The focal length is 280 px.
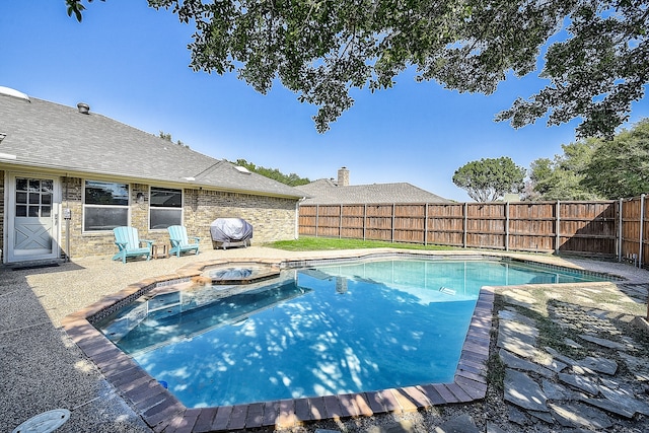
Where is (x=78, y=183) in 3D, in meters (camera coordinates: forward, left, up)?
(8.11, 7.10, 0.97)

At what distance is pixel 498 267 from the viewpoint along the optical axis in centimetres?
979

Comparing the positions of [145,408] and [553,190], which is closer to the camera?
[145,408]

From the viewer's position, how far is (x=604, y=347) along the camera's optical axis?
3297mm

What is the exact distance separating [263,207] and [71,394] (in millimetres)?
11350

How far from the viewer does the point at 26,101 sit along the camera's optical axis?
1020 cm

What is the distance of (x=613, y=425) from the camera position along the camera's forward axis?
2068 mm

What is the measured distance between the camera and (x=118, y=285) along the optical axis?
5.59m

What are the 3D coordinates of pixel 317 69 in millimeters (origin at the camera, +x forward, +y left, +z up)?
(4508, 106, 2359)

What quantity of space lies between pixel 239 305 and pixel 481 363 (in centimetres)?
424

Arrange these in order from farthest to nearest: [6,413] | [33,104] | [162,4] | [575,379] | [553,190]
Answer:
[553,190] > [33,104] > [162,4] > [575,379] > [6,413]

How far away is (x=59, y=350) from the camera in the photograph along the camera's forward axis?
3.02m

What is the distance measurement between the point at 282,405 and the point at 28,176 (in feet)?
30.4

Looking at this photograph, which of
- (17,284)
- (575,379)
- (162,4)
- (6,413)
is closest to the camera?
(6,413)

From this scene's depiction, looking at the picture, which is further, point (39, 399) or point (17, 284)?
point (17, 284)

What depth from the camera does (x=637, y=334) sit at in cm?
365

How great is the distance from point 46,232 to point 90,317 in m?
5.75

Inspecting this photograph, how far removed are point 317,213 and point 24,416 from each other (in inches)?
657

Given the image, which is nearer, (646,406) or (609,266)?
(646,406)

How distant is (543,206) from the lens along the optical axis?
1169cm

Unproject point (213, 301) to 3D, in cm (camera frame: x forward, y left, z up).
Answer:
(563, 223, -171)

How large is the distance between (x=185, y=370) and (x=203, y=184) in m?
8.27

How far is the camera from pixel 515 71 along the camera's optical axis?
19.1 feet
